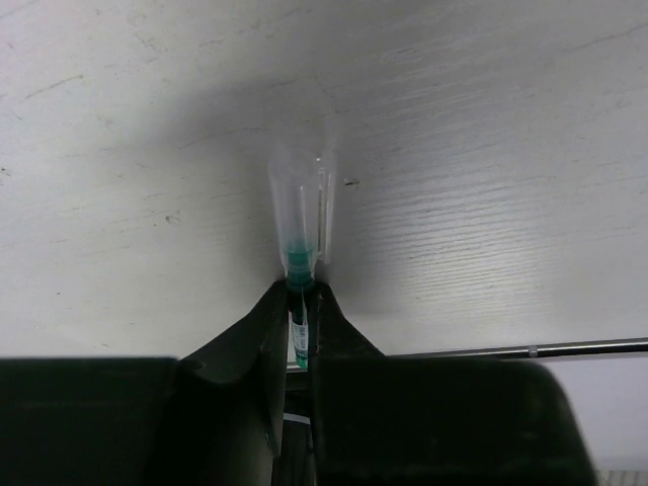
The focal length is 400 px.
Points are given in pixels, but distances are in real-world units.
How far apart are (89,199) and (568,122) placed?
120 mm

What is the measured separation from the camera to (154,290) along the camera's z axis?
157 millimetres

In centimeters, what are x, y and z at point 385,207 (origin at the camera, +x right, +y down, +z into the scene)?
(1.8, -1.1, 10.7)

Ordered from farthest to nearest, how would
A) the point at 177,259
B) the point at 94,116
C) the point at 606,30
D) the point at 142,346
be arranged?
the point at 142,346
the point at 177,259
the point at 94,116
the point at 606,30

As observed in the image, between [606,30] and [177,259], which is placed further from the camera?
[177,259]

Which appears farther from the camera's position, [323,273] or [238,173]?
[323,273]

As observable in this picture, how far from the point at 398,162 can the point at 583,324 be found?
0.127m

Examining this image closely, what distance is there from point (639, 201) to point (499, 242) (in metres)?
0.034

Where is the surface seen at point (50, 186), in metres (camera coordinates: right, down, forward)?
(-0.072, -0.016, 0.107)

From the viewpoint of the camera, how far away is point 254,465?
0.075 m

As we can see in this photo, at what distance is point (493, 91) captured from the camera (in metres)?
0.076

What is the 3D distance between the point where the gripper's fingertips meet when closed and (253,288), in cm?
1.9

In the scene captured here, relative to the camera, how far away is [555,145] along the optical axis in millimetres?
86

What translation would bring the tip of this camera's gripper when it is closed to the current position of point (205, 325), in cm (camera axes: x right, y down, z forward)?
(-4.7, 2.0, 3.6)

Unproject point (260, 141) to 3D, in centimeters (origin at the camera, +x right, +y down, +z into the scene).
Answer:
(-1.3, -2.4, 9.0)

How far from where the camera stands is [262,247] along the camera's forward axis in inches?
4.99

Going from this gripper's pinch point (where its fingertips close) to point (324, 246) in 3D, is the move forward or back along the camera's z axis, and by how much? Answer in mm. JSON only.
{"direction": "back", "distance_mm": 25}

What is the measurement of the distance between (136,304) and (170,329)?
29mm

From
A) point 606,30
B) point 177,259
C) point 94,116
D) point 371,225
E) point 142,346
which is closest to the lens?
point 606,30

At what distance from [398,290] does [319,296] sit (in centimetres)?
3.6

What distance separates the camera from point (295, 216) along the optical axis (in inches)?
4.39

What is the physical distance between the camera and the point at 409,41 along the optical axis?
0.069 metres

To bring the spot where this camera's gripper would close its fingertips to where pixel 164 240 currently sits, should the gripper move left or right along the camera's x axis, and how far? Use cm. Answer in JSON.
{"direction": "left", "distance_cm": 4.3}

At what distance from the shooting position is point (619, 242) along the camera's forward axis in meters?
0.115

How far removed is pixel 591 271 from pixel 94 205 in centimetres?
15.6

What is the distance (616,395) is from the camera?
0.241 meters

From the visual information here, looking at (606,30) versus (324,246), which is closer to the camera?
(606,30)
